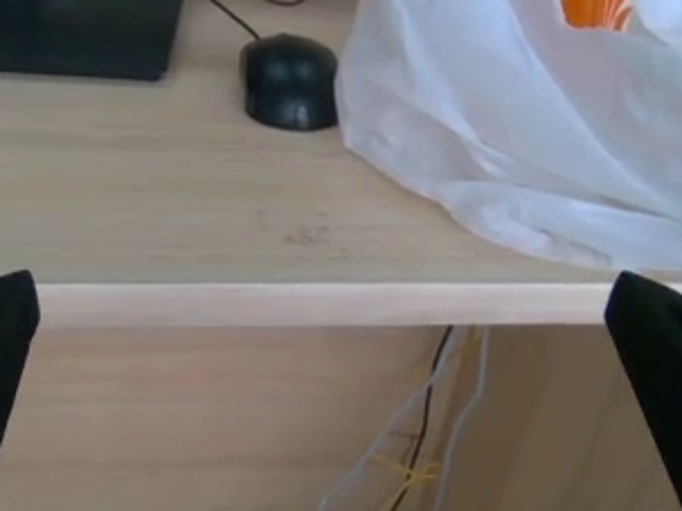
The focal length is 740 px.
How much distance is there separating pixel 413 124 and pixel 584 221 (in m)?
0.083

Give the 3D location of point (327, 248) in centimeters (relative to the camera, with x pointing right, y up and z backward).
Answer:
(-0.6, 0.2, -28.0)

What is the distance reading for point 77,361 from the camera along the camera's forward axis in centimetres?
78.6

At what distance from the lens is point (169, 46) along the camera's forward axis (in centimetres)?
41.9

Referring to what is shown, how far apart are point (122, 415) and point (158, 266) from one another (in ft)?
2.128

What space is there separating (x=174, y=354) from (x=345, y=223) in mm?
557

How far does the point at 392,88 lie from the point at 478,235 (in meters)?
0.074

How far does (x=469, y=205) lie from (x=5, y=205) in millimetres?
182

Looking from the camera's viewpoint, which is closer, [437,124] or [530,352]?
[437,124]

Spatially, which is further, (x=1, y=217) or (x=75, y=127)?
(x=75, y=127)

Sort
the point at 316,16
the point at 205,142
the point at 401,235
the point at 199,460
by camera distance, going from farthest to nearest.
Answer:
the point at 199,460
the point at 316,16
the point at 205,142
the point at 401,235

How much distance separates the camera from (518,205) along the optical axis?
0.952 feet

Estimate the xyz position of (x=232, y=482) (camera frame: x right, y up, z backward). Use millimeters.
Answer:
(-145, -302, -941)

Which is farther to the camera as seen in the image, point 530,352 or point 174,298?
point 530,352

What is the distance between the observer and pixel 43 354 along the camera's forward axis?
778 millimetres

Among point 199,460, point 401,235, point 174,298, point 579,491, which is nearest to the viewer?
point 174,298

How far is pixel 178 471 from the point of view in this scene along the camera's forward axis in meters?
0.915

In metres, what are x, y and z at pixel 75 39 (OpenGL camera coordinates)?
(-0.150, 0.121, -0.408)

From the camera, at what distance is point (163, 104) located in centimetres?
37.4

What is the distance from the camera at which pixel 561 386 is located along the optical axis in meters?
0.688

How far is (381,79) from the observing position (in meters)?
0.328

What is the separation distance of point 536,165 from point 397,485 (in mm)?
777

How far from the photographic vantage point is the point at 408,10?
314 millimetres
